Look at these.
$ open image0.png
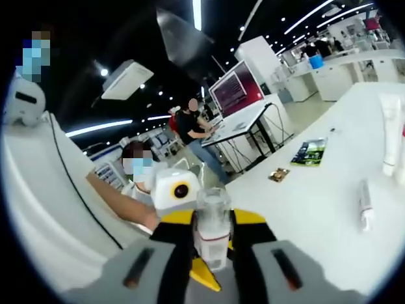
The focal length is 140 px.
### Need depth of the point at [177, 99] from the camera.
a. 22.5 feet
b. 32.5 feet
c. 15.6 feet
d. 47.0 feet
c.

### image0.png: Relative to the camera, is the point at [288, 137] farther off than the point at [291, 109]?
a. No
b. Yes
a.

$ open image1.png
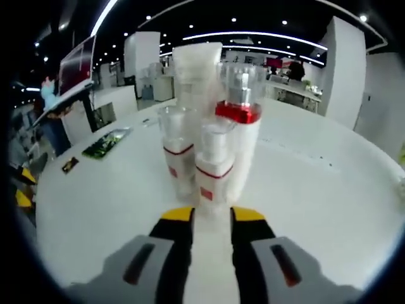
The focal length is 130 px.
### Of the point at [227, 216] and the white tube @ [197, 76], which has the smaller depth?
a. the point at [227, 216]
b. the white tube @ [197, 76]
b.

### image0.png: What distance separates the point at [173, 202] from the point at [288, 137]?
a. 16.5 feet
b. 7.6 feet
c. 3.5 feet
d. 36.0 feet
b.

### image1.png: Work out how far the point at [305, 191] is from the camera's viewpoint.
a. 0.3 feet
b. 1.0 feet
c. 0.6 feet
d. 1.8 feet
c.

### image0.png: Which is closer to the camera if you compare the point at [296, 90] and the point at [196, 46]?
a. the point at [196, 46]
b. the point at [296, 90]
a.

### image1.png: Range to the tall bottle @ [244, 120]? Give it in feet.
0.3 feet

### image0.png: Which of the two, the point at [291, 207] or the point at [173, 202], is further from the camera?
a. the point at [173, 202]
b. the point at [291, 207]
b.

